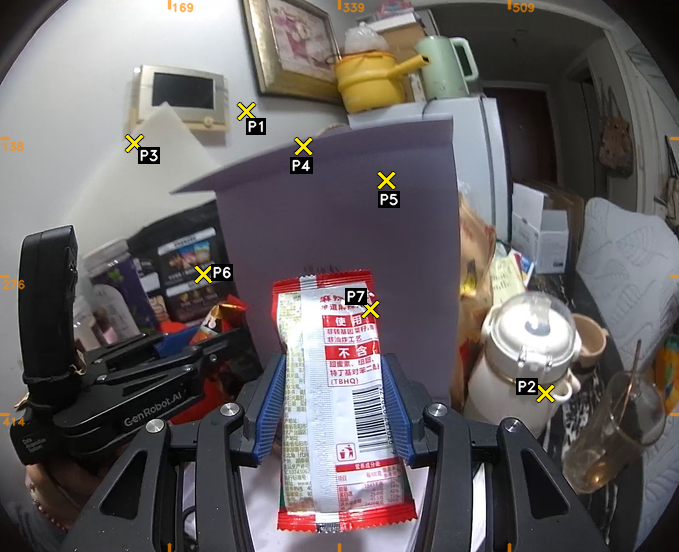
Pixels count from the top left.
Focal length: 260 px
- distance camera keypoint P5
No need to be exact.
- Judging by eye, keypoint P5 is 167 mm from the camera.
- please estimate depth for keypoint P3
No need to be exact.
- Keypoint P3 has a depth from the camera of 298 mm.
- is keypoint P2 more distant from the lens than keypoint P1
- no
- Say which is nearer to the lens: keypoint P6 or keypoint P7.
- Of keypoint P6 and keypoint P7, nearest the camera position is keypoint P7.
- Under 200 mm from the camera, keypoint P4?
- yes
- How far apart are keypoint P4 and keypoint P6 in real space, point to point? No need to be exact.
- As the crow flies, keypoint P4 to keypoint P6 is 209 mm.
